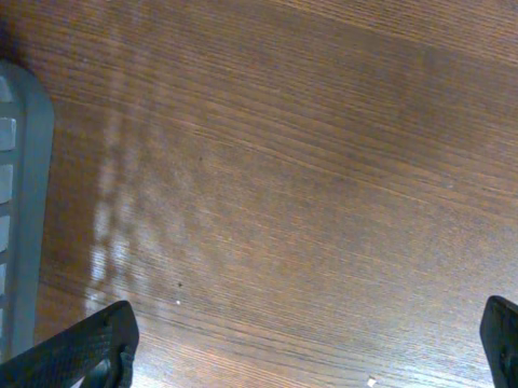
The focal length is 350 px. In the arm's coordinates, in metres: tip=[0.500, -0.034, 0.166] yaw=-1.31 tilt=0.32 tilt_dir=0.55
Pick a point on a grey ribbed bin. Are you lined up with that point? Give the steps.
Grey ribbed bin: pixel (10, 114)
Where the gripper would land: (331, 205)
Error right in the image ~ -0.209 m
Error up in the image ~ 0.063 m
Image right, in the arm's axes = (cos(yaw), sin(yaw)) = (cos(-1.31), sin(-1.31)) = (0.258, -0.966)
Image up, in the arm's axes = (-sin(yaw), cos(yaw)) = (0.966, 0.258)
Move = error right * image right + error up * image up = -0.209 * (0.258, -0.966) + 0.063 * (0.966, 0.258) = (0.007, 0.218) m
New position = tip + move = (0.500, -0.034) + (0.007, 0.218) = (0.507, 0.184) m
Distance to move = sqrt(0.007**2 + 0.218**2) = 0.218 m
Lined up (within 0.02 m)? 0.218 >= 0.02, so no
